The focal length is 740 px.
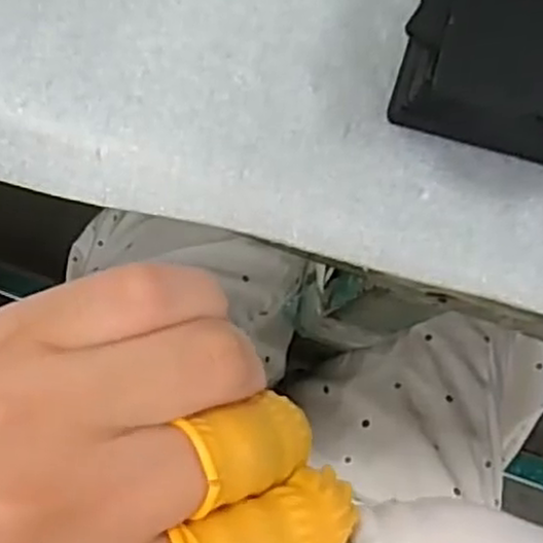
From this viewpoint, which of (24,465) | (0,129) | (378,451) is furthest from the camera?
(378,451)

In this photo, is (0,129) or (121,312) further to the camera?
(0,129)

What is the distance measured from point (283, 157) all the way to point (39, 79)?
9.6cm

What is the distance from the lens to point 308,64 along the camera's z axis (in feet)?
0.975

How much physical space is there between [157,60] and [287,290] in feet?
0.676

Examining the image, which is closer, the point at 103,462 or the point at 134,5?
the point at 103,462

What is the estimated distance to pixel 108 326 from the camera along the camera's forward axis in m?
0.135

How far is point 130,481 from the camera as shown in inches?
4.95

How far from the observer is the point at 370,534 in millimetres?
157

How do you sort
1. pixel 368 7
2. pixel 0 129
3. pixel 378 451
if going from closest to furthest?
pixel 0 129
pixel 368 7
pixel 378 451

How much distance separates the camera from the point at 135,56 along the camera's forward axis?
289mm

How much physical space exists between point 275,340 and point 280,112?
0.662 ft

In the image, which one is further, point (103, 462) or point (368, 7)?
point (368, 7)

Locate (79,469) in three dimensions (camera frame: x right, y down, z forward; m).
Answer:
(-0.033, 0.034, 0.121)

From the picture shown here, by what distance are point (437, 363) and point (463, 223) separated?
205 millimetres

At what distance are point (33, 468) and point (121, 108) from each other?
0.191 m

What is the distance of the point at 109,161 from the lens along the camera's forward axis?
0.281m

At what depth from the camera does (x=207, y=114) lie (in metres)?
0.284

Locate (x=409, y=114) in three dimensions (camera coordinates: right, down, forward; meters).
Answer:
(0.046, -0.053, 0.293)

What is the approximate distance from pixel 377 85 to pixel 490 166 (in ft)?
0.166

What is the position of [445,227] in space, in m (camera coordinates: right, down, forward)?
(0.060, -0.014, 0.296)

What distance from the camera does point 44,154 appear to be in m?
0.280

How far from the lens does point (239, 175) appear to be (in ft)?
0.919
